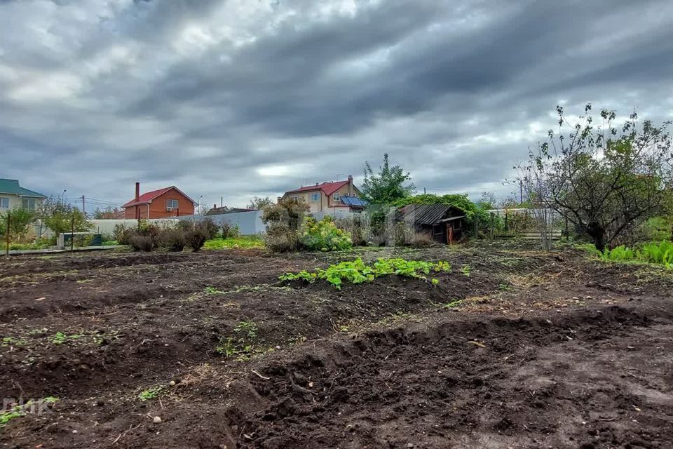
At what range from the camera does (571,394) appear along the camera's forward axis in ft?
7.19

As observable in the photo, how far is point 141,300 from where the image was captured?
4.64 m

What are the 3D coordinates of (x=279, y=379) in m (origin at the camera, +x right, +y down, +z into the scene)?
(-0.37, 1.00, 2.42)

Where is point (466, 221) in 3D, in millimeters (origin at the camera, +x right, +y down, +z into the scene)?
(5695, -138, 16500)

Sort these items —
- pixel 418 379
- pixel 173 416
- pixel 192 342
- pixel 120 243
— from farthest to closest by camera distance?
pixel 120 243
pixel 192 342
pixel 418 379
pixel 173 416

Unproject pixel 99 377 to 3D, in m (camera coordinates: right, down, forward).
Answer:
(-1.54, 0.99, 2.45)

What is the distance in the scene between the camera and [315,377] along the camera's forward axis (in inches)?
98.6

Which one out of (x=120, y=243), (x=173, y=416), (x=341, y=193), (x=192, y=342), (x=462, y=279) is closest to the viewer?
(x=173, y=416)

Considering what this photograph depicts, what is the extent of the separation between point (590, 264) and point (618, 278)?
1.39 m

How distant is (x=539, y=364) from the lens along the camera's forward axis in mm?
2688

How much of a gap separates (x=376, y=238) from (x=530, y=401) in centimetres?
1224

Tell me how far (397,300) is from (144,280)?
12.9ft

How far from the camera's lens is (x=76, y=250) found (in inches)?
544

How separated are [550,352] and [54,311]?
4.82 m

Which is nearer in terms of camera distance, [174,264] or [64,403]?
[64,403]

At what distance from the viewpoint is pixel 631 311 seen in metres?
3.98

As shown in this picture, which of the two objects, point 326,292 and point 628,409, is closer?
point 628,409

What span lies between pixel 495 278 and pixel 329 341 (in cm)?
396

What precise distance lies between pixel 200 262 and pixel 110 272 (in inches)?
77.0

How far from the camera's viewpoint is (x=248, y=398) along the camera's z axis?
217cm

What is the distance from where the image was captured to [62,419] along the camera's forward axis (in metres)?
1.85

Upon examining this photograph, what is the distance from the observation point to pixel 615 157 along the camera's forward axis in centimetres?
883

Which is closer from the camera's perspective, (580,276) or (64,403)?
(64,403)
